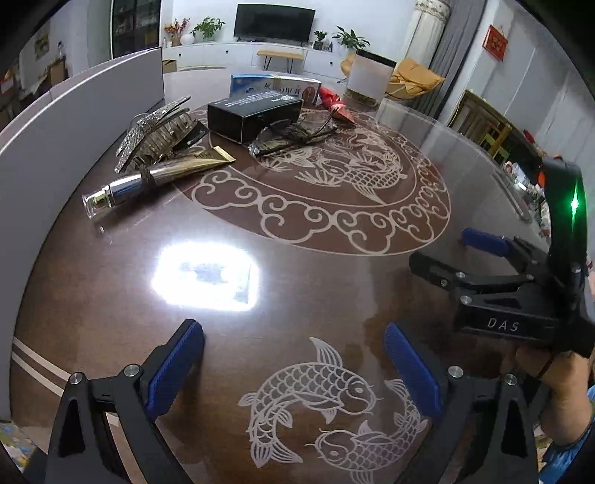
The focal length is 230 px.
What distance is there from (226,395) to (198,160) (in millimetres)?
183

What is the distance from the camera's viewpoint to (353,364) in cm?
12.2

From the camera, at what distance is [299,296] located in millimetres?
139

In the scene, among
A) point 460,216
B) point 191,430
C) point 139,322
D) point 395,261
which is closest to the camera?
point 191,430

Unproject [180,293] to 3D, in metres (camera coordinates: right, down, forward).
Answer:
(-0.067, 0.021, 0.126)

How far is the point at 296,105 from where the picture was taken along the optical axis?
0.761 feet

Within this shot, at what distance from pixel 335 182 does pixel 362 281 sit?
102 millimetres

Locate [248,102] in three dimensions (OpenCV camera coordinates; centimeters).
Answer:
(-4.6, -17.1, 20.6)

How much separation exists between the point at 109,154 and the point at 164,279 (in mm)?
200

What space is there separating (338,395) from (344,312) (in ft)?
0.170

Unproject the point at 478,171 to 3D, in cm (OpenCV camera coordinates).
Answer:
(41.4, -19.2, 35.0)

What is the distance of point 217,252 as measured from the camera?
0.145 metres

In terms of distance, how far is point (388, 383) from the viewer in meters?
0.117

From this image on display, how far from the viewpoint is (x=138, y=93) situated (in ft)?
0.677

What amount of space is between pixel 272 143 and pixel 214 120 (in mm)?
73

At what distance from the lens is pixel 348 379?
11.6 cm

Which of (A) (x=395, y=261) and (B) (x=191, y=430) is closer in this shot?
(B) (x=191, y=430)

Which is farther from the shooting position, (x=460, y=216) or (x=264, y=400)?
(x=460, y=216)

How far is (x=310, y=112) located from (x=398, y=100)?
1.910 m

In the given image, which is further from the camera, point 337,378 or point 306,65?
point 306,65

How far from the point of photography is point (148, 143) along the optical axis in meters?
0.152

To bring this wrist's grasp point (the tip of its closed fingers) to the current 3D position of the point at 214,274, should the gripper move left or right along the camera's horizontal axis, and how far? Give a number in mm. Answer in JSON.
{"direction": "left", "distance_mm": 47}

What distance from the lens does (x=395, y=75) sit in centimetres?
120.4

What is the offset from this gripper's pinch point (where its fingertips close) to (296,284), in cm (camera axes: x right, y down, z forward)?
(0.4, -1.9, 1.3)

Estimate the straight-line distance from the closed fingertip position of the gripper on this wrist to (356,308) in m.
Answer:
0.044

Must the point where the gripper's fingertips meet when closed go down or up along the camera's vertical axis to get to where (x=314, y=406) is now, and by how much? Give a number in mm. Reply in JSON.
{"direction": "down", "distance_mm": 45}

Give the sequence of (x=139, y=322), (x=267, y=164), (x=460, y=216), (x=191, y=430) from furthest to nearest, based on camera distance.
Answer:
(x=460, y=216) → (x=267, y=164) → (x=139, y=322) → (x=191, y=430)
